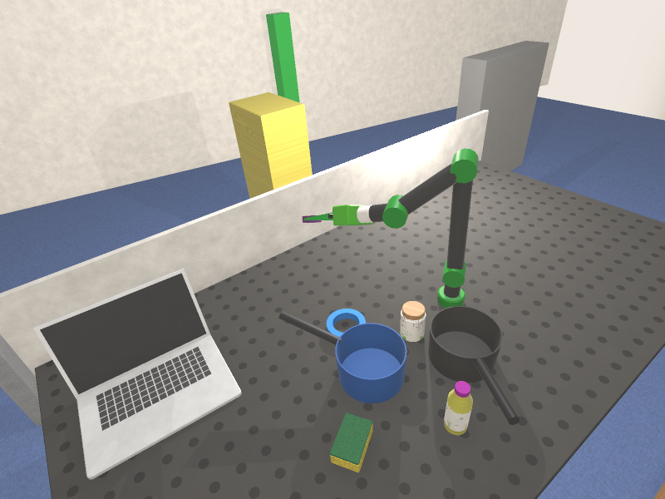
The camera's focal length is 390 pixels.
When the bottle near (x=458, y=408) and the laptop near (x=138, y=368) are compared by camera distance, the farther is the laptop.
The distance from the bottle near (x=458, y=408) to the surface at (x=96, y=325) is 866 millimeters.
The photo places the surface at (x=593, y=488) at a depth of 1349 millimeters.
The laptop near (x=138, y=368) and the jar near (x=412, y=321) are 736 millimeters apart.
